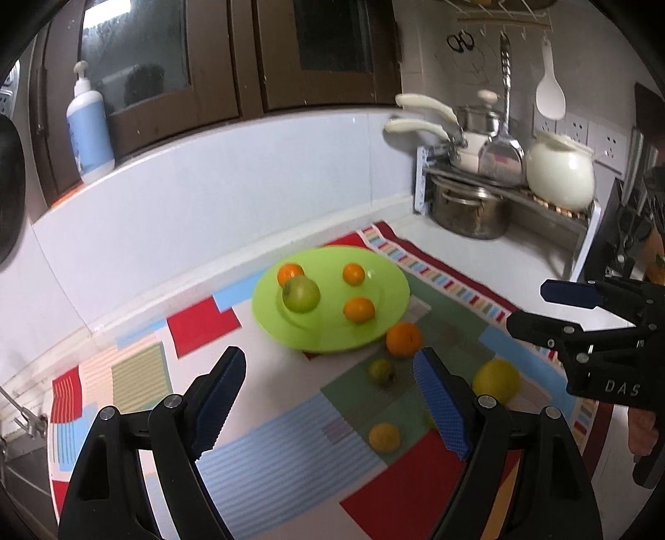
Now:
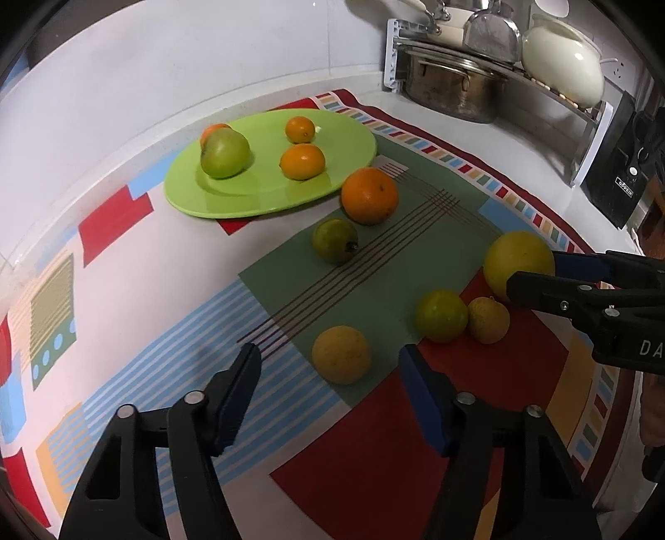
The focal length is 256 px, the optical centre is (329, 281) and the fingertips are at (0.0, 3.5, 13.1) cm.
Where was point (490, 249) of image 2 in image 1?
[478, 371]
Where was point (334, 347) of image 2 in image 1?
[380, 434]
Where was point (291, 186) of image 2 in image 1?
[351, 328]
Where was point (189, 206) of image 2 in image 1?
[277, 334]
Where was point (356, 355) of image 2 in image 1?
[392, 437]
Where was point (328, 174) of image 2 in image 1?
[376, 318]
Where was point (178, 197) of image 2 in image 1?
[267, 325]
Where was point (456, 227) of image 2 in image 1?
[460, 355]
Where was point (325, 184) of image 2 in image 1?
[374, 327]
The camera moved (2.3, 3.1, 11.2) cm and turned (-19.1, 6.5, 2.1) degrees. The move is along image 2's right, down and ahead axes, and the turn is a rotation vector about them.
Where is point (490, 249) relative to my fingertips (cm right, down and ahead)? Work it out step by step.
Match in image 1: (478, 371)
Lens distortion: too large to triangulate
Estimated depth ≈ 13.8 cm
Right of the camera ≈ 10.2 cm
Down from the camera ≈ -2.0 cm
From the fingertips = (right, down, depth) − fingertips = (10.2, -2.0, 13.8) − (0.0, 3.5, 13.1) = (10.2, -5.5, 0.7) cm
Between the fingers? no
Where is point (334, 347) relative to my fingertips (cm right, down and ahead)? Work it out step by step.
Match in image 1: (380, 434)
Lens distortion: too large to triangulate
Estimated depth ≈ 11.5 cm
Right of the camera = (x − centre x) × depth ÷ focal length = (334 − 329) × 11.5 ÷ 256 = 0.2 cm
Down from the camera = (y − centre y) × depth ÷ focal length = (347 − 281) × 11.5 ÷ 256 = 3.0 cm
From the fingertips = (right, down, depth) − fingertips = (0.2, 3.0, 11.5) − (0.0, 3.5, 13.1) = (0.2, -0.5, -1.6) cm
Between the fingers? yes
